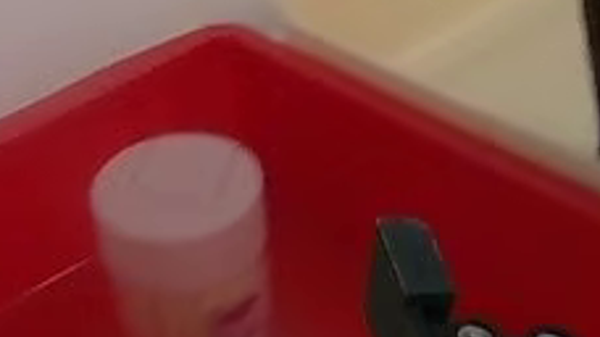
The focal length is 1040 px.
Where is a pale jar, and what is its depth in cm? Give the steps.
Pixel: (188, 272)
Edges: (107, 281), (268, 272)
Apparent span = √((268 − 107)² + (281 − 272)²) = 161 px
Actual span ≈ 4.8 cm
Depth = focal length × actual span / apparent span = 1040 × 4.8 / 161 = 31.0 cm
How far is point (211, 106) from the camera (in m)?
0.411
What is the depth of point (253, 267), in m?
0.308
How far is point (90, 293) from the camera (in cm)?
38.8
